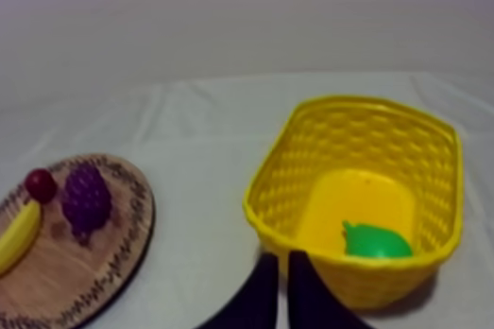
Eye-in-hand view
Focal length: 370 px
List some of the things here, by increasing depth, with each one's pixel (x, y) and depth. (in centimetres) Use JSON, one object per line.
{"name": "green toy vegetable", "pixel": [361, 239], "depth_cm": 32.5}
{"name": "purple toy grapes", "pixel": [86, 199], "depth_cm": 38.5}
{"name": "red toy cherry", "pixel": [40, 183], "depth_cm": 42.4}
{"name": "yellow basket", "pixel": [399, 167], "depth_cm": 43.8}

